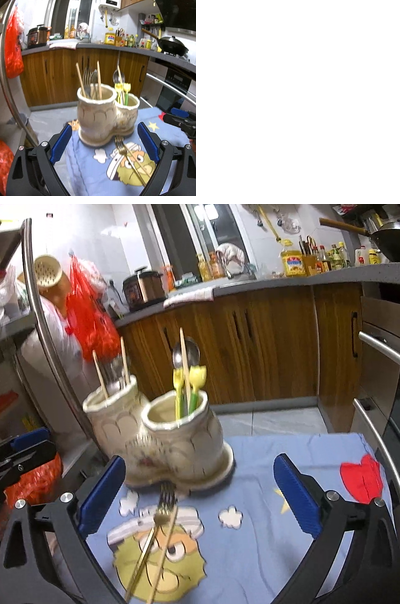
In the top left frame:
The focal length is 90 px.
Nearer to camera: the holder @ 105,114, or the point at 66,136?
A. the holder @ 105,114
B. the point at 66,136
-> B
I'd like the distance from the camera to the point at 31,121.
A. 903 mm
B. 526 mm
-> A
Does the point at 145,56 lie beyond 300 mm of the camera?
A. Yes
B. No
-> A
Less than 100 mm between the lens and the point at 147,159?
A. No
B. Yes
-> A
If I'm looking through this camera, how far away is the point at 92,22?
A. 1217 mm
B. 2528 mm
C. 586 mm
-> A
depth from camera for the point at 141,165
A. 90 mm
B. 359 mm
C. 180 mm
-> C
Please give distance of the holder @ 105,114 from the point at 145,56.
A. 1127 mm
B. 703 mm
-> B
